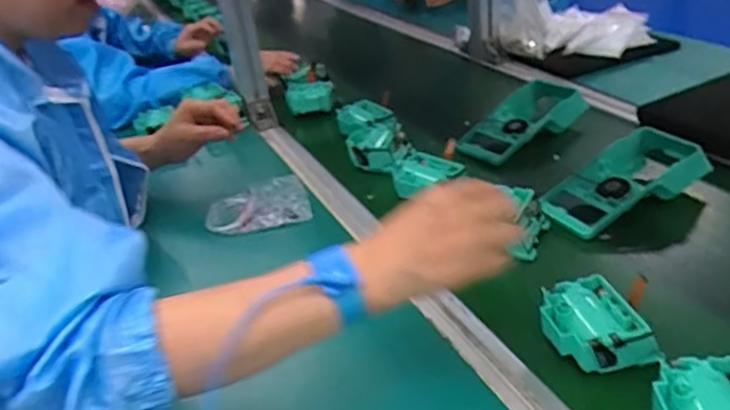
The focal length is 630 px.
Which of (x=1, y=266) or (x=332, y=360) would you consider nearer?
(x=1, y=266)

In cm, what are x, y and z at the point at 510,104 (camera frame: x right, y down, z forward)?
(21.6, -14.9, 94.8)

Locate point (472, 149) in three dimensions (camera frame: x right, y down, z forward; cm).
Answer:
(14.8, -7.6, 87.2)

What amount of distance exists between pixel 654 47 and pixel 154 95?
0.906 metres

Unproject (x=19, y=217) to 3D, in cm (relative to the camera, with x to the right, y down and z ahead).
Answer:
(-22.5, 0.8, 40.7)

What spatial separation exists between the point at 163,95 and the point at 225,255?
0.522 metres

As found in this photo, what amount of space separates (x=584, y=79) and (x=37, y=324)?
1.031m

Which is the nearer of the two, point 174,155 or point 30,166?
point 30,166

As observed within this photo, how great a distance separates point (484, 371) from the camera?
516 mm

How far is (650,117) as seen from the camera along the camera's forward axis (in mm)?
873

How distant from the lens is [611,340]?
0.485 meters

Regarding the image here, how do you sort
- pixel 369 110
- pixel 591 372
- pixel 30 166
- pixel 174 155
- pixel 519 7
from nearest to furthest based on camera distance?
pixel 30 166 < pixel 591 372 < pixel 174 155 < pixel 369 110 < pixel 519 7

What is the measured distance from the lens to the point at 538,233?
68.1cm

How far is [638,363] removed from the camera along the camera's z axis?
1.653 ft

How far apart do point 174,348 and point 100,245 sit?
0.271 feet

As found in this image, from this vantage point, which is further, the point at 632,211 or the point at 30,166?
the point at 632,211

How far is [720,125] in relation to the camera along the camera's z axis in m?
0.860

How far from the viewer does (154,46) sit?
1.477 m

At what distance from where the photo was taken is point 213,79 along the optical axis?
3.882ft

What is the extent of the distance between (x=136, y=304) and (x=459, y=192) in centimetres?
23.4

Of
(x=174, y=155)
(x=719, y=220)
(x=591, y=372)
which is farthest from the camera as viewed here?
(x=174, y=155)

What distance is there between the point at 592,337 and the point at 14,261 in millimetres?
418

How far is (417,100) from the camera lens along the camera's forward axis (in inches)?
48.72
